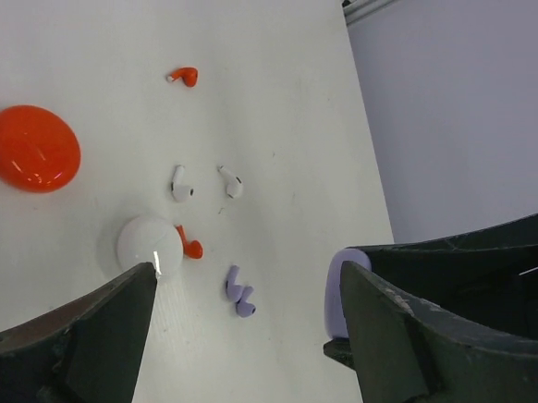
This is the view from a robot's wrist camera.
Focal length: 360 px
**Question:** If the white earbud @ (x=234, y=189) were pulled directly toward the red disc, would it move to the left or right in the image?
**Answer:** Left

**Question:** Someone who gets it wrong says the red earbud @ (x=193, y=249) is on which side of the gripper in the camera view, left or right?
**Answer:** Right

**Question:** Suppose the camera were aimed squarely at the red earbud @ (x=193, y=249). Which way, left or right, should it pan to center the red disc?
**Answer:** Left

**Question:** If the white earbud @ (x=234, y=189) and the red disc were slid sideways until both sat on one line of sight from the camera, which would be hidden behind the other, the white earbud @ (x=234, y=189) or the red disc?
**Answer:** The white earbud

